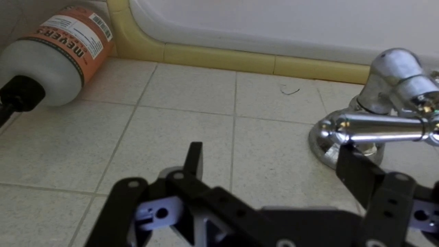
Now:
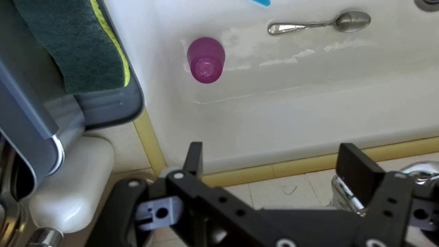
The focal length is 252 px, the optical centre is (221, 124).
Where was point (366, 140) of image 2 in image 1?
hidden
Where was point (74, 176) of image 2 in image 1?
out of view
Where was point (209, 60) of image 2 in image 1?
out of view
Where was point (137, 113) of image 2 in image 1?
out of view
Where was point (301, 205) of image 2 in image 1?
[300, 109]
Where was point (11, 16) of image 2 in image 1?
out of view
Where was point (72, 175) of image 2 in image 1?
out of view
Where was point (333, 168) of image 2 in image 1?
[352, 83]
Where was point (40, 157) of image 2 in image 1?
out of view
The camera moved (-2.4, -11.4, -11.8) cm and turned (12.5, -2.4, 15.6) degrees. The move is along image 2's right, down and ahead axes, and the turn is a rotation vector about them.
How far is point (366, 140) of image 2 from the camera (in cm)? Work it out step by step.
Match in image 1: hidden, so can't triangulate
Depth by eye ≈ 47.8 cm
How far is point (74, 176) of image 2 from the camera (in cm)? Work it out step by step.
Match in image 1: out of view, so can't triangulate
Depth by eye ≈ 32.0 cm
